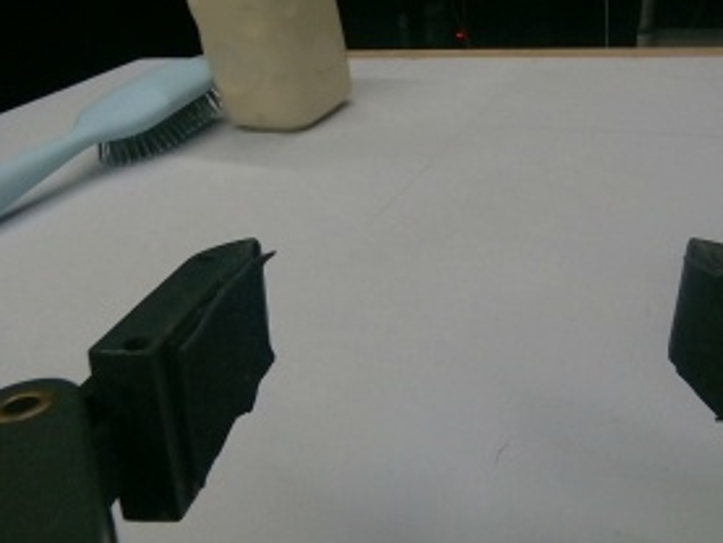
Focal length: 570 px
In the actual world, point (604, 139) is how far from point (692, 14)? approx. 1.480 m
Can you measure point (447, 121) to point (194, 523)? approx. 0.295 m
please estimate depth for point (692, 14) approx. 1.425 m
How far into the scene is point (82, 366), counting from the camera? approx. 0.237 m
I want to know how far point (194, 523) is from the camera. approx. 0.166 m
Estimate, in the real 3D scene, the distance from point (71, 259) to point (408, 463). approx. 0.232 m
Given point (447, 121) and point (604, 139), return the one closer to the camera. point (604, 139)
